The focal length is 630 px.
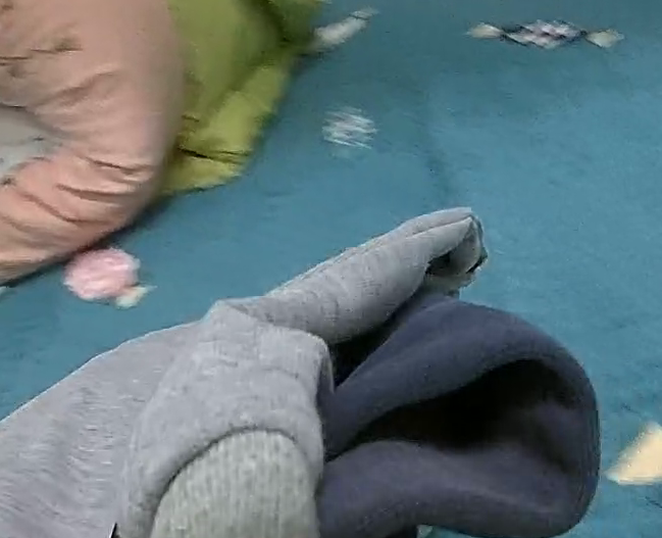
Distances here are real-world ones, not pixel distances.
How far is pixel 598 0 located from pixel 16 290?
735 mm

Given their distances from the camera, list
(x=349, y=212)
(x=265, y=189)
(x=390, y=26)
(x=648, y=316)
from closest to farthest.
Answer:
(x=648, y=316) → (x=349, y=212) → (x=265, y=189) → (x=390, y=26)

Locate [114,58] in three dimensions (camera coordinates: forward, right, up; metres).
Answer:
(0.527, -0.185, 0.198)

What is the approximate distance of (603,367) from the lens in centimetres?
30.8

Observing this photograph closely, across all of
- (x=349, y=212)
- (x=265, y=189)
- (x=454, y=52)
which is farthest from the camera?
(x=454, y=52)

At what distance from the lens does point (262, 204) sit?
1.816ft

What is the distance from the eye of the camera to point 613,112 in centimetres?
46.7

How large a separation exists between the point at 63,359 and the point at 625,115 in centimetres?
50.8

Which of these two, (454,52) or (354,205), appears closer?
(354,205)

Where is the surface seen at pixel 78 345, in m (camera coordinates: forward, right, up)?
(0.505, -0.215, -0.062)

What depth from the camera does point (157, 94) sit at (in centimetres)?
55.9

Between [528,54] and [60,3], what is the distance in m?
0.443

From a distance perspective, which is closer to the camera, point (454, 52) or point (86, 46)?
point (86, 46)

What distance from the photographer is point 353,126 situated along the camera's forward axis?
602mm

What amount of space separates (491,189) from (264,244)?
0.184 metres

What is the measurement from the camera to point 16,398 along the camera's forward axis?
0.481 metres

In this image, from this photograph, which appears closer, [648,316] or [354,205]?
[648,316]

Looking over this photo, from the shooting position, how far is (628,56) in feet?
1.713

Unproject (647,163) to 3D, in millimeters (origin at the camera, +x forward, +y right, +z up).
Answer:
(409, 228, 84)

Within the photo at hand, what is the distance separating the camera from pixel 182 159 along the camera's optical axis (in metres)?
0.620

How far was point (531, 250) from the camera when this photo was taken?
389 mm

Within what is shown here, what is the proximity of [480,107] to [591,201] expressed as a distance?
0.172 m

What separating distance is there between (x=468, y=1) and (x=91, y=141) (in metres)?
0.496
